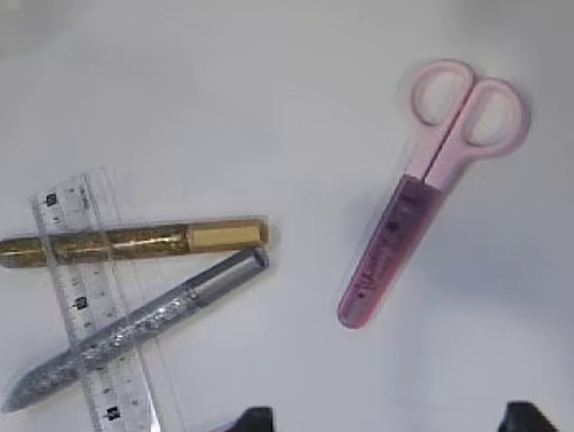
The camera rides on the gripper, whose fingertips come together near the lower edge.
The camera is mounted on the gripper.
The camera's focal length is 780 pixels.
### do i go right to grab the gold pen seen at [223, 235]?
no

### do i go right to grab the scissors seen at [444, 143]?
yes

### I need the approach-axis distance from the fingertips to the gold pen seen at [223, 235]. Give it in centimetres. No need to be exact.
21

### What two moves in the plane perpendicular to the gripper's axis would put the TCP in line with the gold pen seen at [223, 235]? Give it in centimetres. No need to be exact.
left: 6 and down: 6

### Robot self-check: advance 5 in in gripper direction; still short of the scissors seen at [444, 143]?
yes

